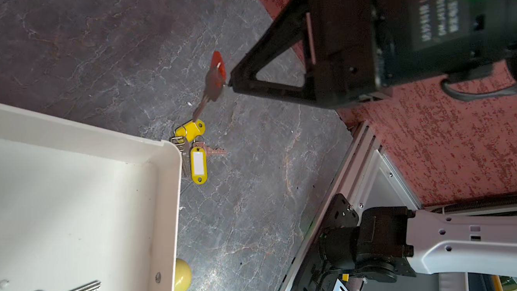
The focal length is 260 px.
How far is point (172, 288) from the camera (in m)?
0.191
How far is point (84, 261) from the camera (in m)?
0.206
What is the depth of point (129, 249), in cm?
22.8
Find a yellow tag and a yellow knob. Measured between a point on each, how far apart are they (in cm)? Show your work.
Yellow tag: pixel (198, 156), depth ≈ 36.1 cm
Yellow knob: pixel (182, 279), depth ≈ 21.5 cm
Gap in the image plane ≈ 10.7 cm
Depth gap = 36.1 − 21.5 = 14.6 cm
Total distance = √(gap in the image plane² + depth gap²) = √(10.7² + 14.6²) = 18.1 cm
